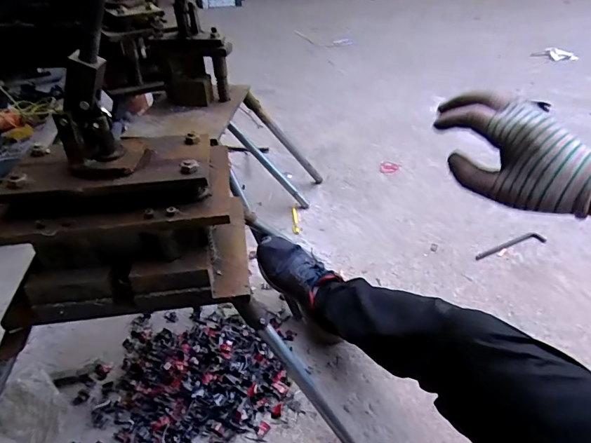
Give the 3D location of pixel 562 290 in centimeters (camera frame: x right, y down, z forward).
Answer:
(65.5, 16.9, 104.6)

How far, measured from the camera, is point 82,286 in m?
0.60

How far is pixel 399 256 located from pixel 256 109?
562mm

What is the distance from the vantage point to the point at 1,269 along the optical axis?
1.12 metres

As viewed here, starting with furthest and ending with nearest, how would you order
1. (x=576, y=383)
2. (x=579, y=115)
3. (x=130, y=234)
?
1. (x=579, y=115)
2. (x=130, y=234)
3. (x=576, y=383)

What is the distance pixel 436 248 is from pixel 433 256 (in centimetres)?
3.7

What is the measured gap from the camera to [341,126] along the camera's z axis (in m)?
1.82

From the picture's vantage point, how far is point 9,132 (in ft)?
6.33

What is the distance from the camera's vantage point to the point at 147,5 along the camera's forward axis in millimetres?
1064

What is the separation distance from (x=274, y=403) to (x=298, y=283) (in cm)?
23.9

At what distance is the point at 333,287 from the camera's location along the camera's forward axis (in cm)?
87.0

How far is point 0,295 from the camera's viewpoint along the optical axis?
1.07 meters

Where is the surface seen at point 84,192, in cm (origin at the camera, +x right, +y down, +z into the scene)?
(-28.0, -3.9, 56.7)

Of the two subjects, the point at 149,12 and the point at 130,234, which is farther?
the point at 149,12

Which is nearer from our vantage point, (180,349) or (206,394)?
(206,394)

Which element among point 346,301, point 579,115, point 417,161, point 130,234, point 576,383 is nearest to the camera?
point 576,383

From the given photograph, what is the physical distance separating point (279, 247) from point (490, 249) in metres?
0.60

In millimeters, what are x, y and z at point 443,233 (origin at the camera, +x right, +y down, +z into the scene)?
(424, 33, 1226)

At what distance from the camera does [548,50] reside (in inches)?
92.85

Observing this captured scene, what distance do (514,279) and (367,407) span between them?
0.54 metres

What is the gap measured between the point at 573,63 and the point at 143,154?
96.78 inches

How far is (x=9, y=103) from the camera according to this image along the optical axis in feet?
6.30

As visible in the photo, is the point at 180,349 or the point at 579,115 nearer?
the point at 180,349
